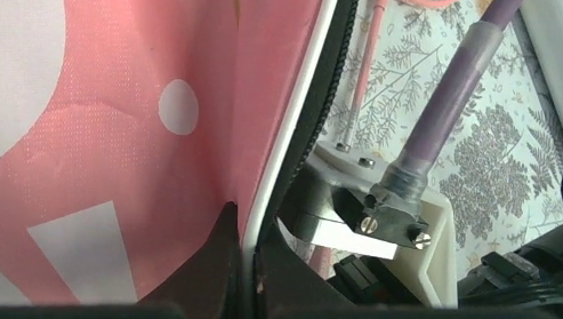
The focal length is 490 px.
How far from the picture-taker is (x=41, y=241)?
0.682ft

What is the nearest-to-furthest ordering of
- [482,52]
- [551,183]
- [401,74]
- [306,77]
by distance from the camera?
[306,77] → [482,52] → [401,74] → [551,183]

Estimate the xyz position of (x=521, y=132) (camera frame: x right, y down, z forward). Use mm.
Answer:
(233, -27, 488)

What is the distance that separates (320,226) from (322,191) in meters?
0.011

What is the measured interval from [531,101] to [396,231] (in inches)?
16.77

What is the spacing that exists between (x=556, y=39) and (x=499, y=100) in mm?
98

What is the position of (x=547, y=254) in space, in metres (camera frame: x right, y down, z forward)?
(0.108, 0.038, 0.204)

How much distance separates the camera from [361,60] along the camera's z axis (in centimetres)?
37.0

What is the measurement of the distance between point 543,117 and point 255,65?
0.483 m

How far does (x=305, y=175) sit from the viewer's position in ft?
0.539

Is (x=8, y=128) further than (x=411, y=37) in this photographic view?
No

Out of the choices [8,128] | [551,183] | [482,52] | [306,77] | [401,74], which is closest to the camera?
[306,77]

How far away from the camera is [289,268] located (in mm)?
96

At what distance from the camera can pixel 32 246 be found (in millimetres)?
206

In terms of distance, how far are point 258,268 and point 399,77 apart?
1.062 feet

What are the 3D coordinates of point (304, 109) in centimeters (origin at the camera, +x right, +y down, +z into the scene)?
(0.5, -1.1, 11.2)

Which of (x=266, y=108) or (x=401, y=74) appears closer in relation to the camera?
(x=266, y=108)

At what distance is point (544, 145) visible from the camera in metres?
0.512

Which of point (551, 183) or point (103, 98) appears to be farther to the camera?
point (551, 183)

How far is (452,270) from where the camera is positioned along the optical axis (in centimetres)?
16.9

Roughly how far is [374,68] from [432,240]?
0.780 feet

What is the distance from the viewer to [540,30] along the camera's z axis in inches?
19.97

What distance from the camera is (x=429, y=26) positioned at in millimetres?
425
